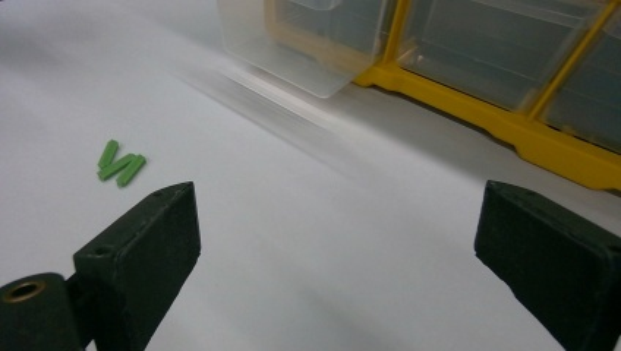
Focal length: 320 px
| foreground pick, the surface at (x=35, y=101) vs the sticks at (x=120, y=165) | the sticks at (x=120, y=165) |
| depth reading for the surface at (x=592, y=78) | 200 mm |
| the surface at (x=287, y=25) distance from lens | 216 mm |
